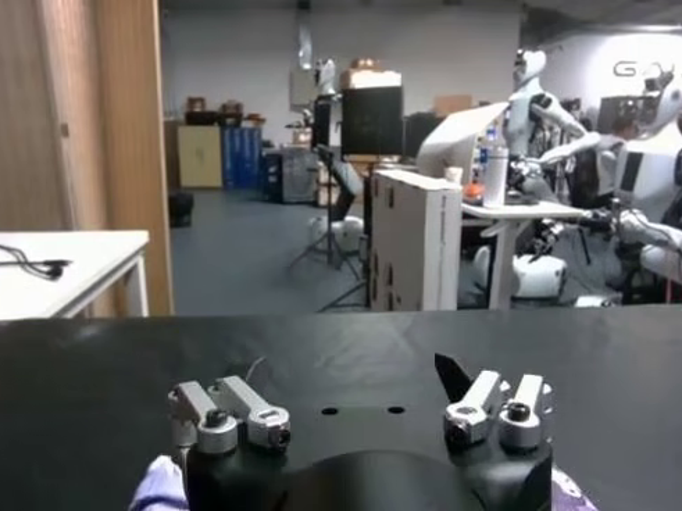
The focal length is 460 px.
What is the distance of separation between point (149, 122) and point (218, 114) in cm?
529.4

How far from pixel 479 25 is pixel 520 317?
22.143ft

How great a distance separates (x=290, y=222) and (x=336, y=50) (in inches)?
116.66

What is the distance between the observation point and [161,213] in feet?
6.433

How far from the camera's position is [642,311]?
2.174 ft

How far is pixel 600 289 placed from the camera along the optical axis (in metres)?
3.036

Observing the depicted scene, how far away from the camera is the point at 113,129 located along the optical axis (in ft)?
6.757

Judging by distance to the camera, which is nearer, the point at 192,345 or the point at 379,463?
the point at 379,463

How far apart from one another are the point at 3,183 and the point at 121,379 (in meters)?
1.702

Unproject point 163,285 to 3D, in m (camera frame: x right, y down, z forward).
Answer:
(-0.801, 0.134, 2.039)

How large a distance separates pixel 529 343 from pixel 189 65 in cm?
722.5

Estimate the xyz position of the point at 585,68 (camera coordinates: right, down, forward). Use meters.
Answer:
(3.424, -2.614, 6.392)

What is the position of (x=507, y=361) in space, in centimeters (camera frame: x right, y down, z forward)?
(18.8, 12.0, 51.7)

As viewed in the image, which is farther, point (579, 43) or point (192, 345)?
point (579, 43)

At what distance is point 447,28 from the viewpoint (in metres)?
6.346

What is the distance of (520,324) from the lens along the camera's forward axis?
0.618 meters

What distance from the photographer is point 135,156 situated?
6.557ft

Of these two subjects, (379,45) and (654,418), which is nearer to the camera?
(654,418)

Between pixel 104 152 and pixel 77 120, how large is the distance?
33.7cm

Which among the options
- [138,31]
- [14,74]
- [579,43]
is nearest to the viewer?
[14,74]

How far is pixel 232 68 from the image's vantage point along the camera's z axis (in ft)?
21.900

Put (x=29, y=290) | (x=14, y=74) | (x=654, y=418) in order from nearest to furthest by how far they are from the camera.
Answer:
1. (x=654, y=418)
2. (x=29, y=290)
3. (x=14, y=74)

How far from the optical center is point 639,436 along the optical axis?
39.5 centimetres
